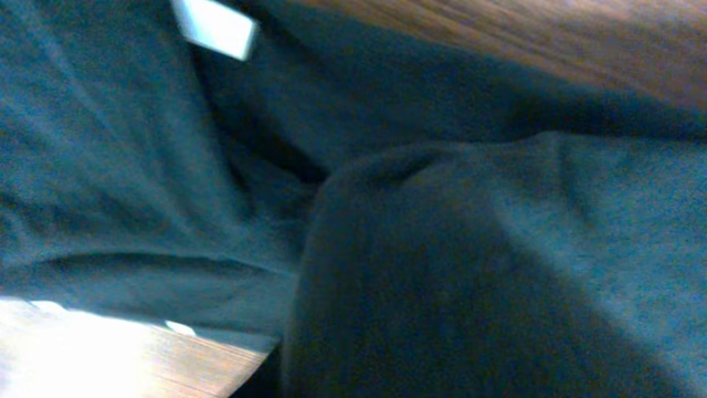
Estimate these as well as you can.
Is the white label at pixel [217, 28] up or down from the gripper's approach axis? up
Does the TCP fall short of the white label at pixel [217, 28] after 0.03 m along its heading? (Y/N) Y
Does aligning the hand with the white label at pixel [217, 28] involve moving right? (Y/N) N
